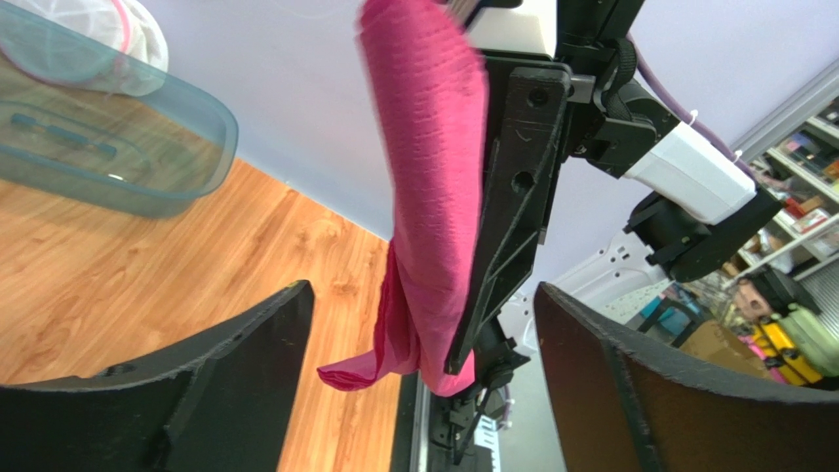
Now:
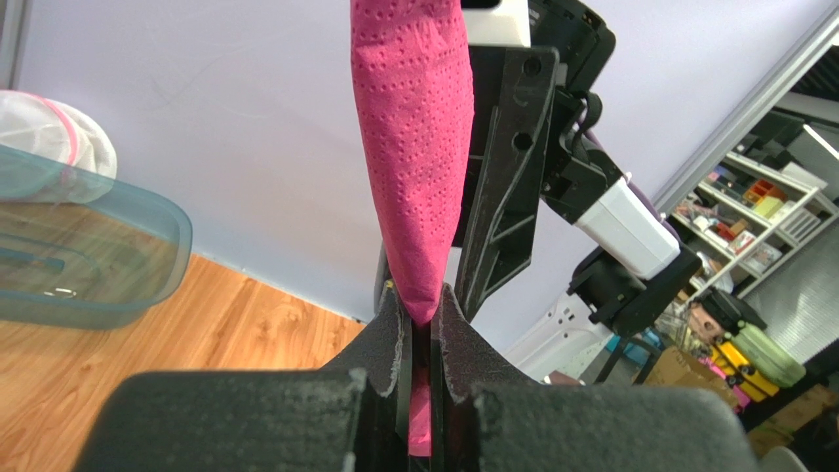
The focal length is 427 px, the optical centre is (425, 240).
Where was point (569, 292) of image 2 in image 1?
[626, 230]
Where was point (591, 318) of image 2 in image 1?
[649, 259]
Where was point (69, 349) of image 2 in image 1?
[119, 231]
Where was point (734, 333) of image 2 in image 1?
[783, 315]
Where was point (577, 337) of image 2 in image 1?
[629, 277]
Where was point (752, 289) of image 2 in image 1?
[812, 272]
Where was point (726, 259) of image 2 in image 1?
[789, 238]
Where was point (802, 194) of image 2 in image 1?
out of view
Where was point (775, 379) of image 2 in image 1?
[819, 367]
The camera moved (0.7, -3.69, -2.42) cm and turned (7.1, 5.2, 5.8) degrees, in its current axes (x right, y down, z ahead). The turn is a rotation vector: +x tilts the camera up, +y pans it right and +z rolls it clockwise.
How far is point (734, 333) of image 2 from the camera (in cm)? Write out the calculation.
Same point in image 1: (783, 315)
Lens distortion: small
Without the rotation = (783, 315) rotated by (-7.1, -5.2, -5.8) degrees = (737, 330)
Shift in x = 737 - 734 = 3 px, too small to triangulate
Depth by eye ≈ 362.9 cm
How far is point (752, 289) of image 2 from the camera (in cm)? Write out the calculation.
Same point in image 1: (812, 272)
Lens distortion: small
Without the rotation = (812, 272) rotated by (-7.1, -5.2, -5.8) degrees = (754, 286)
Shift in y = 286 - 289 = -3 px, too small to triangulate
Depth by eye ≈ 400.4 cm
